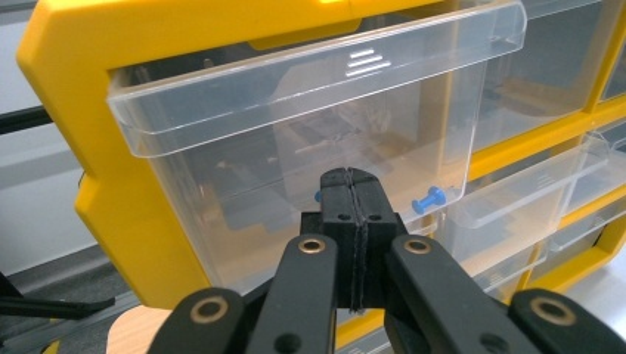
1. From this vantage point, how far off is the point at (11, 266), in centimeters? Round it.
Around 123 cm.
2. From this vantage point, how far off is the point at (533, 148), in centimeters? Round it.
Around 19 cm.
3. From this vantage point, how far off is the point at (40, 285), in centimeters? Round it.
Around 128 cm.
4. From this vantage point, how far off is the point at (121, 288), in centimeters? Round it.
Around 123 cm.
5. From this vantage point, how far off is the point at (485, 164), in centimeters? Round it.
Around 18 cm.
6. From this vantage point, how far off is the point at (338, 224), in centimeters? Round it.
Around 8 cm.
